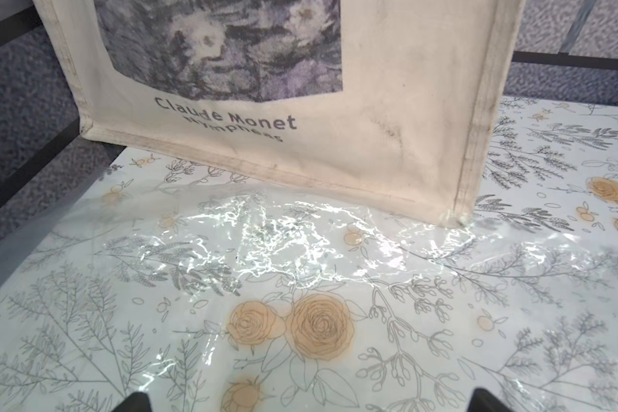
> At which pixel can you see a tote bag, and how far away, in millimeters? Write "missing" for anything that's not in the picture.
column 387, row 87, 193 millimeters
